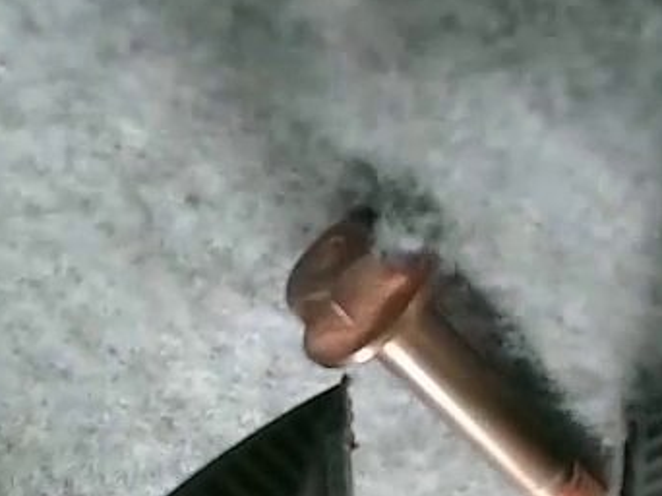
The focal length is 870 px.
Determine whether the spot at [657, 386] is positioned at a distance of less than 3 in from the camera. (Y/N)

N

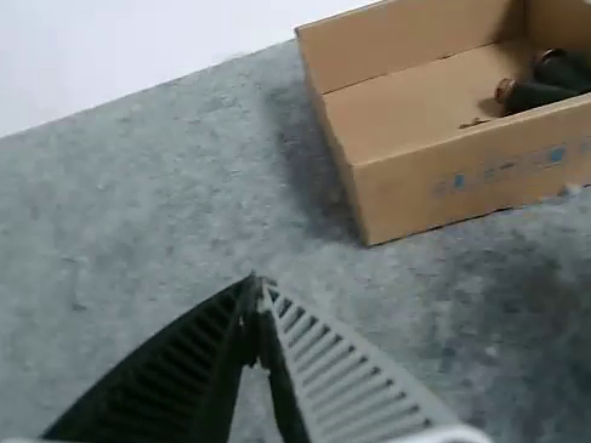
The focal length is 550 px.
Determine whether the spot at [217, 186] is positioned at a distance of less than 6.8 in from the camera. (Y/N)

N

